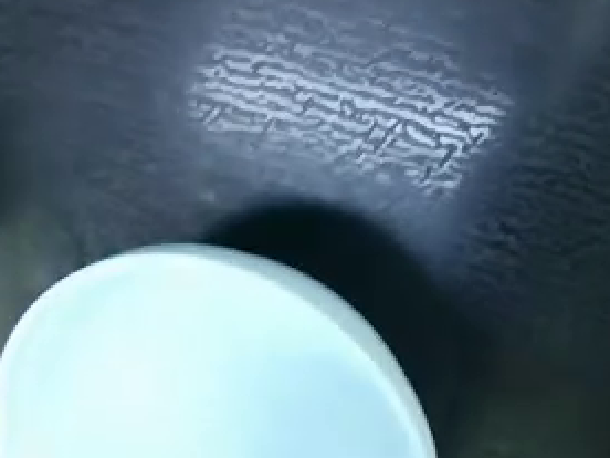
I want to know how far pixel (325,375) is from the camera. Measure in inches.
6.3
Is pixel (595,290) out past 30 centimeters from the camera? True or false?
false
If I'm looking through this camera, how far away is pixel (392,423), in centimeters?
15.7
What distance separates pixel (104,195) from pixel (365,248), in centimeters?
7.8
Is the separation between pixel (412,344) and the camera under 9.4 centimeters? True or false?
false
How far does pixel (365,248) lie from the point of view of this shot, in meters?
0.210
